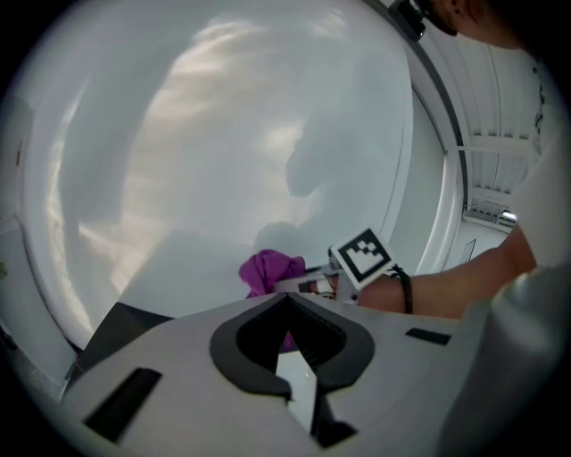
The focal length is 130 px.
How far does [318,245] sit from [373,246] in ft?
0.691

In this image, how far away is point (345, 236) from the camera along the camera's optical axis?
1.248ft

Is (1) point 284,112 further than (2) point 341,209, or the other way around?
(2) point 341,209

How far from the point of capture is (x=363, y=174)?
0.350 m

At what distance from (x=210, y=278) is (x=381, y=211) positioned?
559mm

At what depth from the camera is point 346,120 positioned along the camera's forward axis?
11.34 inches

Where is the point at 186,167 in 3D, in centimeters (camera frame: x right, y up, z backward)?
(-18.5, 11.3, -20.3)

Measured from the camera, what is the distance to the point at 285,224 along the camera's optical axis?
0.989 ft

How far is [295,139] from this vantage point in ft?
0.854

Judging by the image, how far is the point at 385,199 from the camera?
416mm

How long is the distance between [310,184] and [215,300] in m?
0.361

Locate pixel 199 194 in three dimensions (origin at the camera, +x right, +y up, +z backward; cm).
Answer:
(-16.3, 6.4, -22.4)

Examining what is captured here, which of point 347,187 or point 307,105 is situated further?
point 347,187

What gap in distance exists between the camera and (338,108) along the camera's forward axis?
0.272m

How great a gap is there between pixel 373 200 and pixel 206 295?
0.551 meters

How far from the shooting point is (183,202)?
21.6cm

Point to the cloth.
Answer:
(270, 270)

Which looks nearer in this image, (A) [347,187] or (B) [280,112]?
(B) [280,112]
